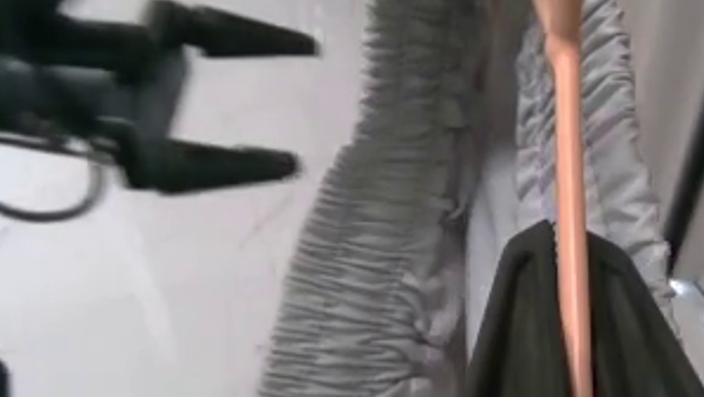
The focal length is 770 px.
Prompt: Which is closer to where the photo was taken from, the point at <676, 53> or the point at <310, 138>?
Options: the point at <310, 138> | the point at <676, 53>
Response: the point at <676, 53>

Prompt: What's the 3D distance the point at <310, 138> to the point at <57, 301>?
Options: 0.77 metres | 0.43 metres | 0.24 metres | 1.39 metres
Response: 0.77 metres

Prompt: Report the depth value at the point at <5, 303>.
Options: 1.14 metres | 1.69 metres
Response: 1.69 metres

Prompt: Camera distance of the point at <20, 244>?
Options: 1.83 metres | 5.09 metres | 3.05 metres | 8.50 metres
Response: 1.83 metres

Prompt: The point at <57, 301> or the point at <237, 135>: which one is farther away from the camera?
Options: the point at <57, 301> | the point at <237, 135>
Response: the point at <237, 135>

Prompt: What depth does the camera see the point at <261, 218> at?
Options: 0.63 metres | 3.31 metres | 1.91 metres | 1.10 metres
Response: 1.91 metres

